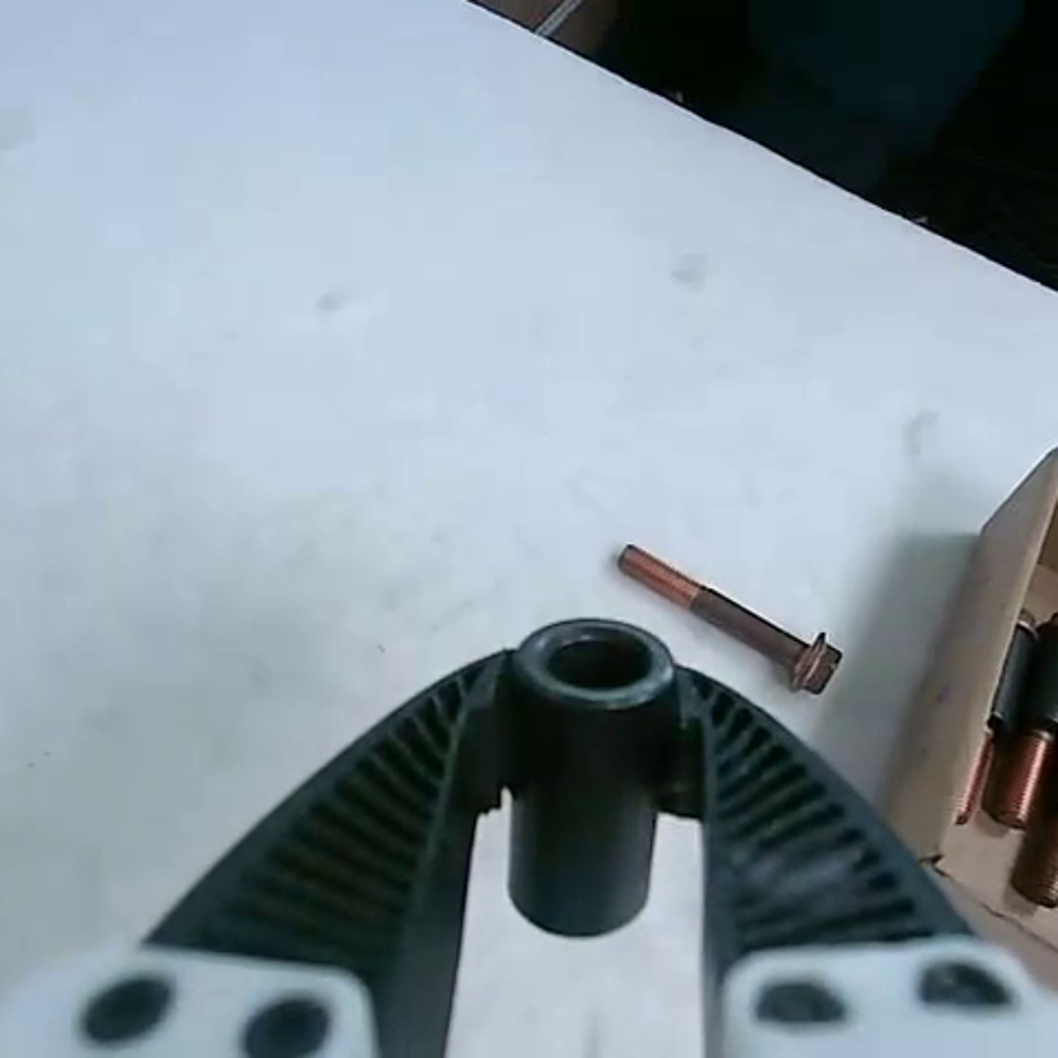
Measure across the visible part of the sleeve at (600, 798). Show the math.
Real size ~ 4.2 cm
Endpoints: (591, 619), (608, 932)
Size in pixels = sqrt((608 - 591)**2 + (932 - 619)**2) = 313 px
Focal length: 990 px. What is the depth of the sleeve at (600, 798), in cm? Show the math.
Distance = focal length * real size / size in pixels = 990 * 4.2 / 313 = 13.3 cm
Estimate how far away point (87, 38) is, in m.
0.416
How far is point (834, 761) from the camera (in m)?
0.296
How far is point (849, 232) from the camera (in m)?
0.439
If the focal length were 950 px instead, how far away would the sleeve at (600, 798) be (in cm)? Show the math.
Distance = focal length * real size / size in pixels = 950 * 4.2 / 313 = 12.7 cm
